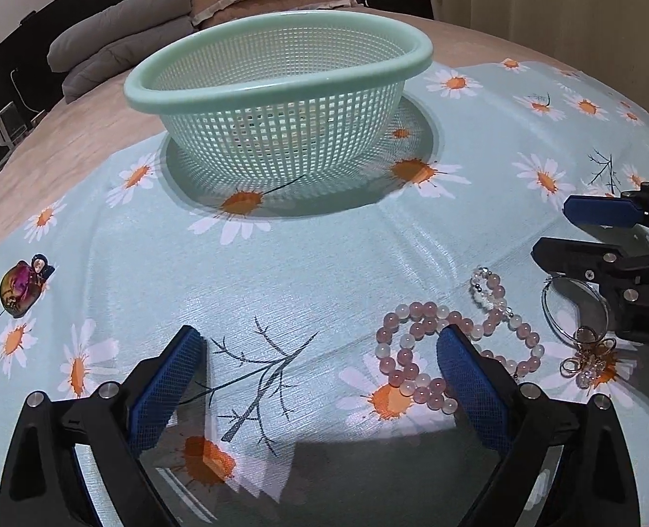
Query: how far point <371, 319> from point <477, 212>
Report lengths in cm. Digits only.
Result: 8.7
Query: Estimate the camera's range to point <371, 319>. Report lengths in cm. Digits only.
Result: 11.8
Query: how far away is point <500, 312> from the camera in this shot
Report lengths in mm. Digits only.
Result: 114
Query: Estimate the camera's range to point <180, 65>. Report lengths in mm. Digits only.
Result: 185
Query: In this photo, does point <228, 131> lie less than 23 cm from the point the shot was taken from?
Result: Yes
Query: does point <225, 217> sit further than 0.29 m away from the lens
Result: No
